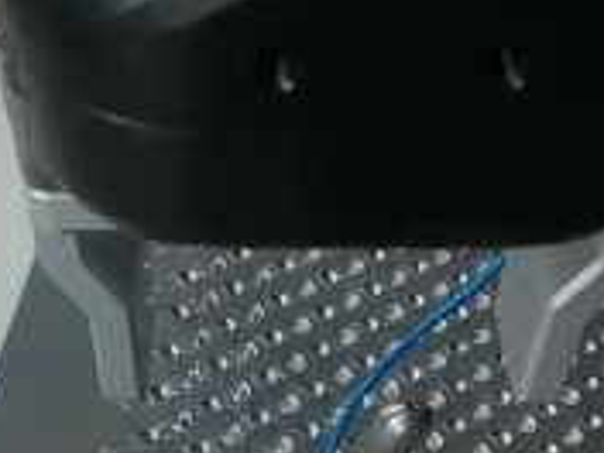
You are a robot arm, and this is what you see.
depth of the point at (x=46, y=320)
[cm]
40
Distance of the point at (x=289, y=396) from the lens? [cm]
41
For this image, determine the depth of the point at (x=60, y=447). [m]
0.37
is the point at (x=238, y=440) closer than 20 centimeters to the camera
No
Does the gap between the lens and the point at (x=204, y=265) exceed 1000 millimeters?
No
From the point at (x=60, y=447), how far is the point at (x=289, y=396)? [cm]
9
